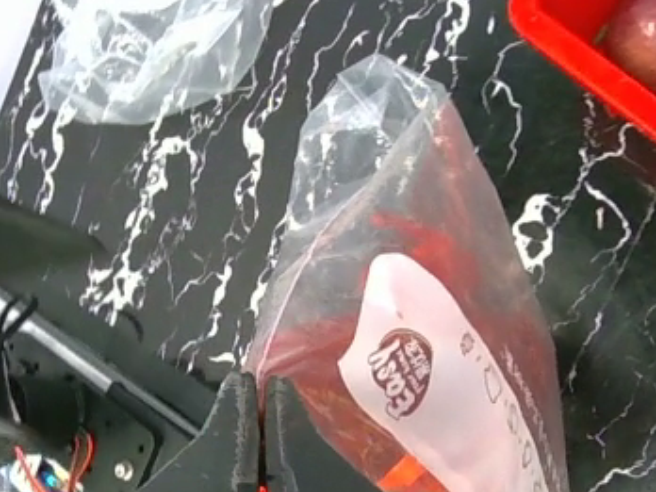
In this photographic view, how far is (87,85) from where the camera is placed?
605mm

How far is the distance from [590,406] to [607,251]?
8.3 cm

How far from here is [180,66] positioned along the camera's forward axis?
0.549 meters

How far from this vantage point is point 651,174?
0.404 m

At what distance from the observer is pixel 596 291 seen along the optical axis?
15.94 inches

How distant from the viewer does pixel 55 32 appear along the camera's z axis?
2.275 ft

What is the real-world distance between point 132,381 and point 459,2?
13.98 inches

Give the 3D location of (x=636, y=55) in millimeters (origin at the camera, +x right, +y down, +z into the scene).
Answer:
(143, -88, 363)

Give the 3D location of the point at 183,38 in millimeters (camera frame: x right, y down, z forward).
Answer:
(-106, -151, 545)

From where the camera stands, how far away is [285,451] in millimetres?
99

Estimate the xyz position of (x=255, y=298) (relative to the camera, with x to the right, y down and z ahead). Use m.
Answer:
(-0.051, 0.037, 0.514)

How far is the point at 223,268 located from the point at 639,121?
11.76 inches

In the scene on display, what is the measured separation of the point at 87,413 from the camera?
557 millimetres

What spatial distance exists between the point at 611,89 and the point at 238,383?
0.270m

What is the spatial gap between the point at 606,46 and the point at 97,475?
0.448 metres

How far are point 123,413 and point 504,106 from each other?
344 mm

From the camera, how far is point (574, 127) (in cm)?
43.0

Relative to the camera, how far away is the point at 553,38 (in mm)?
362
